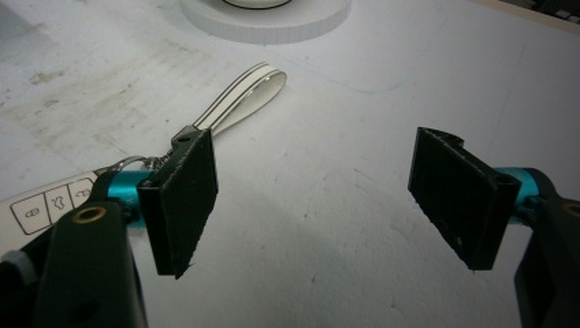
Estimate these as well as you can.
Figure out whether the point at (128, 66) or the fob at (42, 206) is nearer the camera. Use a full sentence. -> Between the fob at (42, 206) and the point at (128, 66), the lens is nearest to the fob at (42, 206).
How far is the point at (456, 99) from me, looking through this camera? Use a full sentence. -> Looking through the camera, the point at (456, 99) is about 8.6 in away.
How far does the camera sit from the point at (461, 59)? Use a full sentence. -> The point at (461, 59) lies at roughly 9.7 in from the camera.
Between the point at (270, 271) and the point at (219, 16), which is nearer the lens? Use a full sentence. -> Of the point at (270, 271) and the point at (219, 16), the one nearer the lens is the point at (270, 271).
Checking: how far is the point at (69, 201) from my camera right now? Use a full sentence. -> By my estimate, the point at (69, 201) is 5.6 in from the camera.
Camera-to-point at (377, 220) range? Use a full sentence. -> From where the picture was taken, the point at (377, 220) is about 6.3 in away.
